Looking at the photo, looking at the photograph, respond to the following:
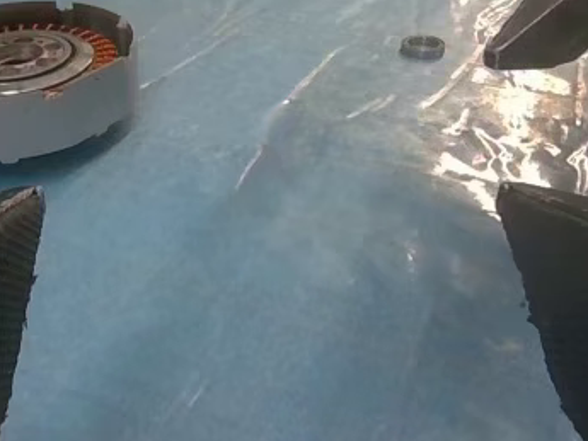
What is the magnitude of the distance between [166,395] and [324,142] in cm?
12.7

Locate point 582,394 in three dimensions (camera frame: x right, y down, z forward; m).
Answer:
(0.035, 0.021, 0.090)

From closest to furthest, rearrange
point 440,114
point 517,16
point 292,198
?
point 517,16 < point 292,198 < point 440,114

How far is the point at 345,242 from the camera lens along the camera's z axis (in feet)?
0.69

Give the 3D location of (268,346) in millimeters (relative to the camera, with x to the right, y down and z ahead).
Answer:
(-7, 31, 173)

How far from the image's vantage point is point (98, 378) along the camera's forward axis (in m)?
0.16

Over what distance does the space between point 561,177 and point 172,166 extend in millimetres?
134

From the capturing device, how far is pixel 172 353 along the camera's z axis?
169 millimetres

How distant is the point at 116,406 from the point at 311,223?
0.281 feet

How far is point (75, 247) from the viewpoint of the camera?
201mm

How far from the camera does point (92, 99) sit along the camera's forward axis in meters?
0.23

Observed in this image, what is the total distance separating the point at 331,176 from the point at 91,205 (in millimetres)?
83

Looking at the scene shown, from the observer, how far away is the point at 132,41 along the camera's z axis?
249 millimetres

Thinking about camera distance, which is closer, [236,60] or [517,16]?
[517,16]

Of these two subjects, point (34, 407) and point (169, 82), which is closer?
point (34, 407)

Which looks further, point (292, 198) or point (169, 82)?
point (169, 82)

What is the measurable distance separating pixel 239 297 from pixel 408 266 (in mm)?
50

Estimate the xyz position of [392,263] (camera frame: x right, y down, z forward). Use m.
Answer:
(0.028, 0.012, 0.203)

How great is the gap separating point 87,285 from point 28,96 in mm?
72

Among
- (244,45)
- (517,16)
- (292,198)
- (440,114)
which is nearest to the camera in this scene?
(517,16)

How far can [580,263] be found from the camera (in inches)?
3.49

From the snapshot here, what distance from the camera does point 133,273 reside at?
0.19 m

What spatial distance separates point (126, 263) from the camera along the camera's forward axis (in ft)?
0.64
